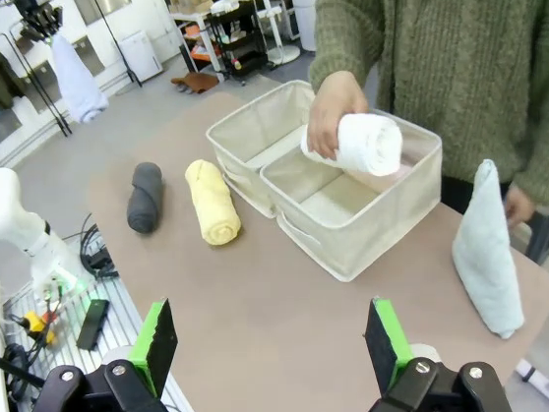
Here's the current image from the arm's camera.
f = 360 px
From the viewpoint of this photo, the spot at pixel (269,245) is 0.706 meters away.
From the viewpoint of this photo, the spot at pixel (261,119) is 0.869 meters away.
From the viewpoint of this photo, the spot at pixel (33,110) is 3.510 meters away.
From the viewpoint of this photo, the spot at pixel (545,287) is 0.484 meters away.
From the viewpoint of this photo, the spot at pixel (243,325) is 0.599 meters away.
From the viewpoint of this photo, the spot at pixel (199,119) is 1.130 meters away.
